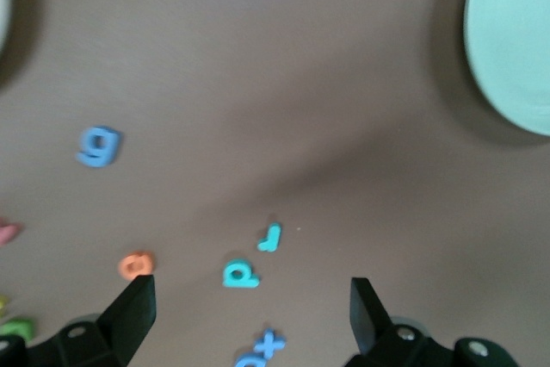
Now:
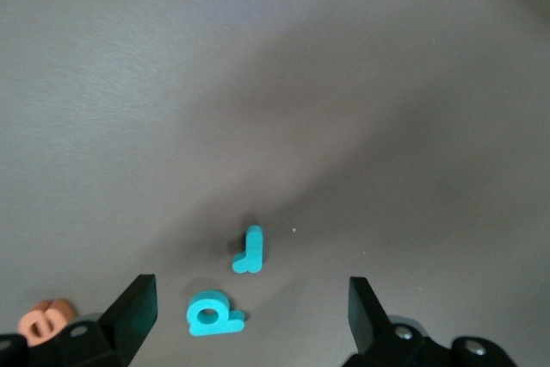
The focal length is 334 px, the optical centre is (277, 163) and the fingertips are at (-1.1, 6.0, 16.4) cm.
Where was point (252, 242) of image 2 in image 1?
[272, 233]
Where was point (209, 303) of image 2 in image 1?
[238, 267]
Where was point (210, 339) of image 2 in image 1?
[234, 290]
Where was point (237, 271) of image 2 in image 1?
[260, 249]
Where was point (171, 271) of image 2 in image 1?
[215, 241]
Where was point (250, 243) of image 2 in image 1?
[271, 233]
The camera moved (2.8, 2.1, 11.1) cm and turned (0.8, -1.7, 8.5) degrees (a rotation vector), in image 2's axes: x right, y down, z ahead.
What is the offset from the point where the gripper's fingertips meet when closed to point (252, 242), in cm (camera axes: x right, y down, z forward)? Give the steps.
Same point in image 1: (272, 233)
Lens distortion: small
Corrected for the turn = (272, 233) rotated by (-0.8, 1.7, -8.5) degrees = (293, 237)
Disparity in x = 293 - 252 = 41 px
Pixels from centre = 293 - 277 = 16 px
Depth = (focal length * move right - pixels from centre * move ahead) / disparity = (334 * 2.8 - 16 * 11.1) / 41 = (935.2 - 177.6) / 41 = 757.6 / 41 = 18.5 cm
Right of the camera = (x - centre x) * depth / focal length = (252 - 277) * 18.5 / 334 = -1.4 cm
Down from the camera = (y - centre y) * depth / focal length = (242 - 163) * 18.5 / 334 = 4.4 cm
From the fingertips = (right, down, depth) - fingertips = (-1.4, 4.4, 18.5) - (-1.1, 6.0, 16.4) = (-0.3, -1.6, 2.1) cm
Between the fingers? no
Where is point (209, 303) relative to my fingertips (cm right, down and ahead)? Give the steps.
Same point in image 1: (238, 267)
Lens distortion: small
Corrected for the turn = (238, 267) rotated by (-0.8, 1.7, -8.5) degrees = (264, 276)
Disparity in x = 264 - 209 = 55 px
Pixels from centre = 264 - 277 = -13 px
Depth = (focal length * move right - pixels from centre * move ahead) / disparity = (334 * 2.8 - (-13) * 11.1) / 55 = (935.2 - (-144.3)) / 55 = 1079.5 / 55 = 19.6 cm
Right of the camera = (x - centre x) * depth / focal length = (209 - 277) * 19.6 / 334 = -4.0 cm
Down from the camera = (y - centre y) * depth / focal length = (303 - 163) * 19.6 / 334 = 8.2 cm
From the fingertips = (right, down, depth) - fingertips = (-4.0, 8.2, 19.6) - (-1.1, 6.0, 16.4) = (-2.9, 2.2, 3.2) cm
Between the fingers? no
